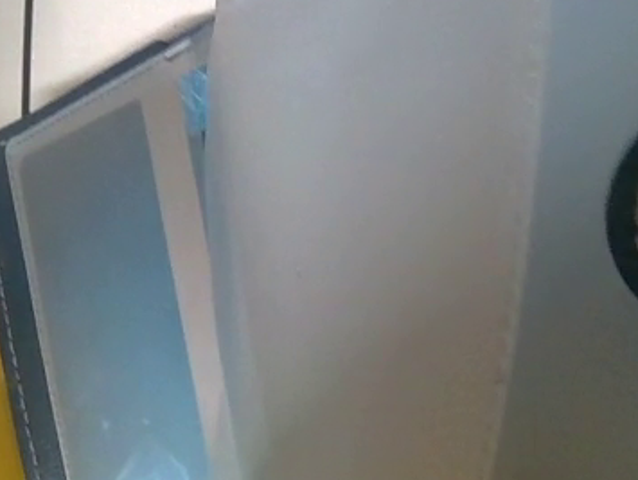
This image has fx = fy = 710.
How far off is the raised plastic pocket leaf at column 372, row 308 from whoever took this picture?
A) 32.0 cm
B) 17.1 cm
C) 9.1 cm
C) 9.1 cm
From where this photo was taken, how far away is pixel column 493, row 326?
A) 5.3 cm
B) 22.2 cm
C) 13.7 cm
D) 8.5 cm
D) 8.5 cm
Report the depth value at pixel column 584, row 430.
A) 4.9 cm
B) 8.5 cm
B) 8.5 cm
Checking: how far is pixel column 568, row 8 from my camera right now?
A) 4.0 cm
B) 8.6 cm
B) 8.6 cm
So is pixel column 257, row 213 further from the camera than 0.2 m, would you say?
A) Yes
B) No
B) No
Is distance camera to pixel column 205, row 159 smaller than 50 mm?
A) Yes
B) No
B) No
